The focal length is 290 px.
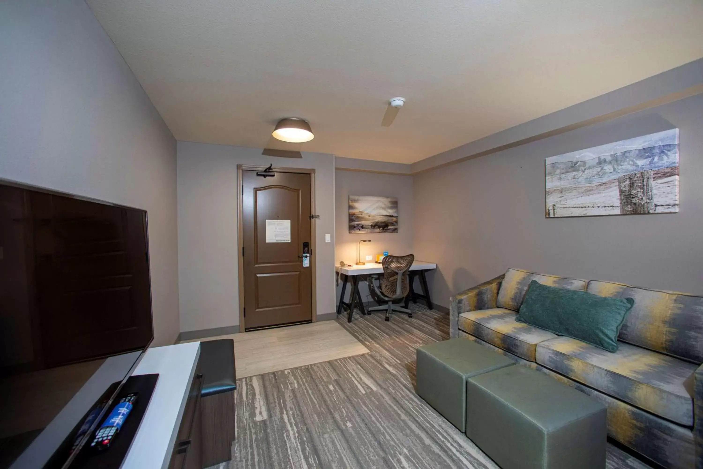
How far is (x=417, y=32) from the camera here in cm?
162

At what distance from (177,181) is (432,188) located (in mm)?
3700

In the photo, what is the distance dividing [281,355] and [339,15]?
9.98 feet

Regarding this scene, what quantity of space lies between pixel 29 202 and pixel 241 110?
7.31 ft

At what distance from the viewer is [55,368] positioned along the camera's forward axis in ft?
2.41

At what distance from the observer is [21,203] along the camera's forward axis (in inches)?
25.9

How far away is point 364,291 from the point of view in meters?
4.96

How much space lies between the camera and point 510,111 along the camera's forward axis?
273 centimetres

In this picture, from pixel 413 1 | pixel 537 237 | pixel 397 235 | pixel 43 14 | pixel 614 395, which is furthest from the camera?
pixel 397 235

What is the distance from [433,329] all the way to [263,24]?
3668mm

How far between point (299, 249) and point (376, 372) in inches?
79.5

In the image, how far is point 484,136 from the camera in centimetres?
349

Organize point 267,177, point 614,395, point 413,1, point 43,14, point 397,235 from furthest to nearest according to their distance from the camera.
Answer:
point 397,235
point 267,177
point 614,395
point 413,1
point 43,14

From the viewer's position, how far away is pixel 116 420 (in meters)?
0.98

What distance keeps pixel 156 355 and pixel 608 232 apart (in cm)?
359

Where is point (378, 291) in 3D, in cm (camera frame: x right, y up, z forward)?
(40, -85, 432)

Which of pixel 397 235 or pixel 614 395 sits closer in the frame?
pixel 614 395

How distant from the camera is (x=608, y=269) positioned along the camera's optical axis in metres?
2.58

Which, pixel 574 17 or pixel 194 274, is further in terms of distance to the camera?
pixel 194 274

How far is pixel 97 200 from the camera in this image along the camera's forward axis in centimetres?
106

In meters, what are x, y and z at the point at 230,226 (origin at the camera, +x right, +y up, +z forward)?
(-1.57, 0.10, 3.75)

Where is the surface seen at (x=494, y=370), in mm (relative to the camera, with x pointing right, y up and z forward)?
(976, -933, 1975)

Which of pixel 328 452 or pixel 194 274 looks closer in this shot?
pixel 328 452
